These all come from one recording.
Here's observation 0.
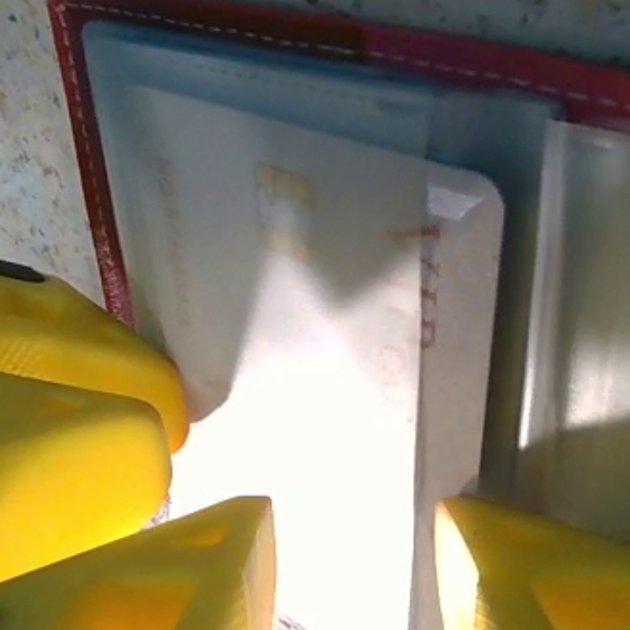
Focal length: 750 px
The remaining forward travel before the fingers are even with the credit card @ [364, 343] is 0.008 m.
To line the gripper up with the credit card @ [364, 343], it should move 0.001 m to the right and 0.023 m up.
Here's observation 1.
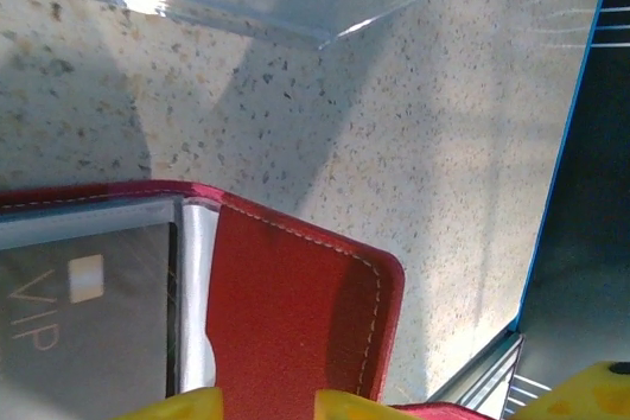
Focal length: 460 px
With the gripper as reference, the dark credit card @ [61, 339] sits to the left.
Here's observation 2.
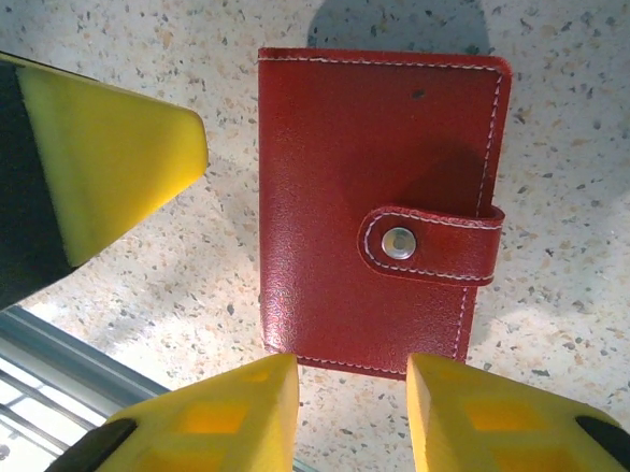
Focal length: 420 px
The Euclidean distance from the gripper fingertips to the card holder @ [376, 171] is 0.056 m.
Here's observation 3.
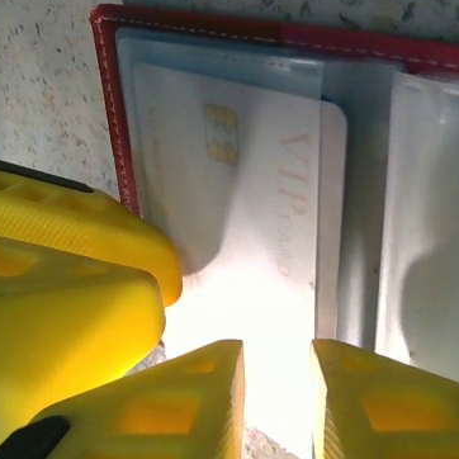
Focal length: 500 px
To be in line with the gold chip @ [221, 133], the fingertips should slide 0.011 m to the left.
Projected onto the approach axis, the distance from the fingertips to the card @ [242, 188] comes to 0.017 m.
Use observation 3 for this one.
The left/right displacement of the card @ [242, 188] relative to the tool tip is 0.007 m to the left.
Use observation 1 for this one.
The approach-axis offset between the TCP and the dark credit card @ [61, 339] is 0.020 m.
